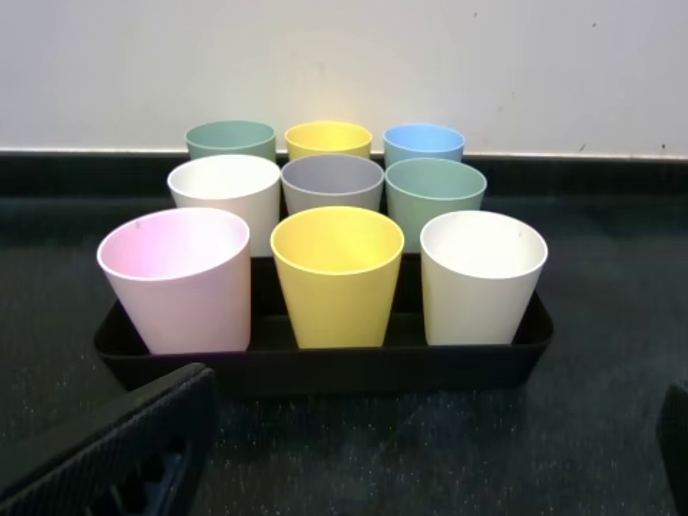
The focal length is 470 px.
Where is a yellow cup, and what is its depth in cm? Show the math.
Location: (336, 242)
Edges: (337, 207), (337, 346)
Apparent span = 346 - 207 = 139 px
Real span ≈ 8.8 cm
Depth = focal length × real span / apparent span = 470 × 8.8 / 139 = 29.8 cm
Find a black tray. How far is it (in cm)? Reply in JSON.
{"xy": [275, 370], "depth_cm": 26.1}
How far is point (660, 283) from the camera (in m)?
0.40
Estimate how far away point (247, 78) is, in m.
0.42
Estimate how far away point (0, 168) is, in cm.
41.8
